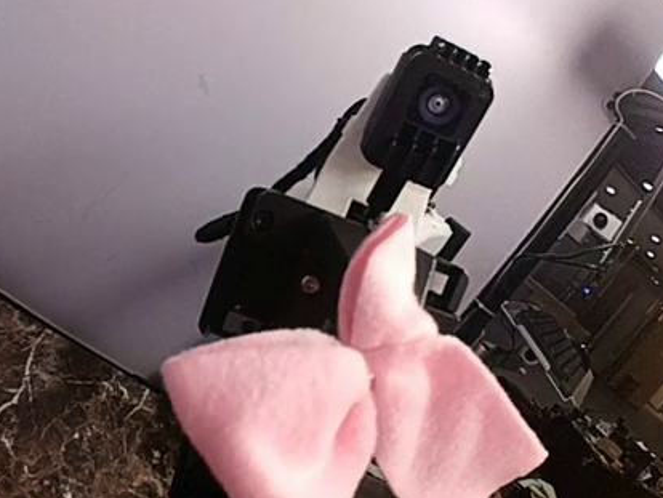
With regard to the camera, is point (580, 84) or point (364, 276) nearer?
point (364, 276)

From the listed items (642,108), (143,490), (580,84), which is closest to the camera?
(143,490)

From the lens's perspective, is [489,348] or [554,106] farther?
[489,348]

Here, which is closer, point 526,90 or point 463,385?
point 463,385

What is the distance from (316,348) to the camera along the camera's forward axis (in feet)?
0.349

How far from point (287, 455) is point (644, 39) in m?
0.847

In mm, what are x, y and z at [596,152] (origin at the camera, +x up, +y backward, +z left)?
(145, -741, -391)

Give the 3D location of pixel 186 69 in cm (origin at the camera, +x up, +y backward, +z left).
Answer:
(23.3, -67.2, 18.7)

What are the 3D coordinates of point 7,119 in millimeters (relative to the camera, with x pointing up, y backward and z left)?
(186, -666, 454)

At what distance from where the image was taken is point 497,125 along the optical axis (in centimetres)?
72.6

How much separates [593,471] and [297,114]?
336.8 centimetres

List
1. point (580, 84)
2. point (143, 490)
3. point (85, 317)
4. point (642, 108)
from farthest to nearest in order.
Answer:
point (85, 317) → point (580, 84) → point (642, 108) → point (143, 490)

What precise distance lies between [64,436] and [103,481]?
2.79 inches

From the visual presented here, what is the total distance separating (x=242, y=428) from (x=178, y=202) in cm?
67.3

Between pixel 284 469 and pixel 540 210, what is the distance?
0.757m

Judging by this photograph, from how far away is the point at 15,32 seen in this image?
62.8cm

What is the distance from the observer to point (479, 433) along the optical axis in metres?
0.129

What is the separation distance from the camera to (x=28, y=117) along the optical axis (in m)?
0.669

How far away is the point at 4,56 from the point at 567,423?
3706 millimetres

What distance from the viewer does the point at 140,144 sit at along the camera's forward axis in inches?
27.48

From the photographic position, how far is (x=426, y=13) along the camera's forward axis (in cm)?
66.9

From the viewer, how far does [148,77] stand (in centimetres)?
67.0

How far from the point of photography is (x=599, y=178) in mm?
744
